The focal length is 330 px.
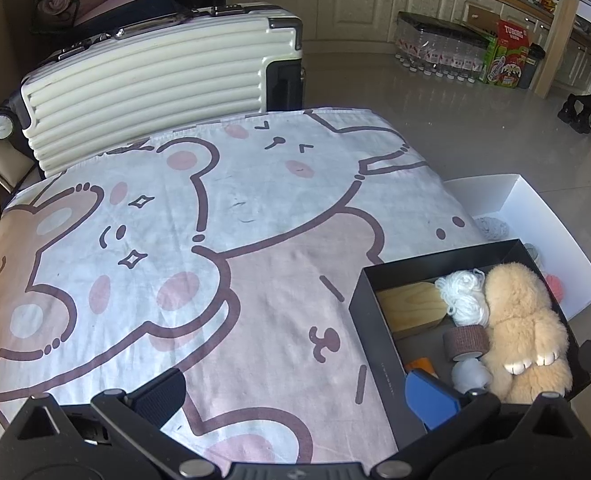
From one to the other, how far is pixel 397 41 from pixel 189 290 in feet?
4.874

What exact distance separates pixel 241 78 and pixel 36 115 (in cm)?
34.5

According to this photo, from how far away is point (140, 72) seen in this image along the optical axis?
0.431 m

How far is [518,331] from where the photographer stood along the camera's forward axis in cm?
24.6

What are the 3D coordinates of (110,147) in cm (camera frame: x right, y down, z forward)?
(-31.6, -17.2, 50.2)

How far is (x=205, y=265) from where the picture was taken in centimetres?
35.5

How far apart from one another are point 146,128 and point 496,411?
1.919 feet

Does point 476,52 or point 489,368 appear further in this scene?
point 476,52

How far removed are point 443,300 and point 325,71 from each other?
3.705 feet

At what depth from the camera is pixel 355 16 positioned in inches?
47.87

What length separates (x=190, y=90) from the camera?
1.603 feet

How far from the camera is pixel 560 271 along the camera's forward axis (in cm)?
53.4

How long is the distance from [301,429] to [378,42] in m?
1.590

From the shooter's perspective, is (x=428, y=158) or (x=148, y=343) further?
(x=428, y=158)

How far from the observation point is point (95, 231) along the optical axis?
391 millimetres

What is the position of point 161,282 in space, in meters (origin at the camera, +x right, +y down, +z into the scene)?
(-0.145, 0.043, 0.339)

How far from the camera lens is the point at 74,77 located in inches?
15.13

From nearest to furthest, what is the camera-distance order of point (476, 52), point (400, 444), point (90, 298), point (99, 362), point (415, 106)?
point (400, 444) < point (99, 362) < point (90, 298) < point (415, 106) < point (476, 52)

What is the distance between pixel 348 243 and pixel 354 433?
209 millimetres

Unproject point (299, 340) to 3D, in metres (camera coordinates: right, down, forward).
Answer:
(0.004, 0.093, 0.302)

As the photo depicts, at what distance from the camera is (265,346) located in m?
0.297

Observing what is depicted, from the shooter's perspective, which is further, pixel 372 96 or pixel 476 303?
pixel 372 96

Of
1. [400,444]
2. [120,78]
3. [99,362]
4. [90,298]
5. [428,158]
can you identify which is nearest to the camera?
[400,444]
